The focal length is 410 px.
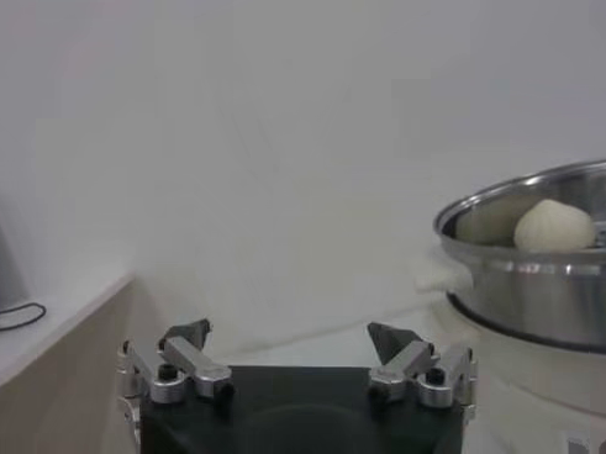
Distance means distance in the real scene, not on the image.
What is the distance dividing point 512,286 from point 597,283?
55 mm

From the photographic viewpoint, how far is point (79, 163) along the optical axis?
2.293ft

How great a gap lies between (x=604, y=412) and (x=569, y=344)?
5.9cm

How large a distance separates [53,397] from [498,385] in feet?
2.67

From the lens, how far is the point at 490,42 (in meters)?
0.64

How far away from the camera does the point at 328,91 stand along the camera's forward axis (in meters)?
0.67

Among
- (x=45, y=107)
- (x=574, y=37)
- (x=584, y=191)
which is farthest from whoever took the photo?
(x=45, y=107)

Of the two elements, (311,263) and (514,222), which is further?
(311,263)

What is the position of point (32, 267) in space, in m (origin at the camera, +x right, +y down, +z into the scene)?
(-0.514, 0.076, 0.733)

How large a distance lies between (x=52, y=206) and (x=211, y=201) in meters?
0.30

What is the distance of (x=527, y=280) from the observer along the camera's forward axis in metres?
0.31

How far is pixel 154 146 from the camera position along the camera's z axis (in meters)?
0.69

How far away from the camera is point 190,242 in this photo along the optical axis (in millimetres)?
720

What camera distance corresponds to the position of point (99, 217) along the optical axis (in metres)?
0.71

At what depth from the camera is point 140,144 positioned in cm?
69.2

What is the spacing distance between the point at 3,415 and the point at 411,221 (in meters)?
0.90

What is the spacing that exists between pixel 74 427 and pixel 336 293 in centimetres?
60.3

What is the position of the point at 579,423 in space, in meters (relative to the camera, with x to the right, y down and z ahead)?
(0.211, 0.151, 0.323)

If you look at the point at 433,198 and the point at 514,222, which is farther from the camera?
the point at 433,198

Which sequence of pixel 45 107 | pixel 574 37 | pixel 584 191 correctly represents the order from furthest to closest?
pixel 45 107
pixel 574 37
pixel 584 191

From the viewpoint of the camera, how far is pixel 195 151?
2.270 feet

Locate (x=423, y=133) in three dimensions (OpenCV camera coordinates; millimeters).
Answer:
(196, -152, 678)
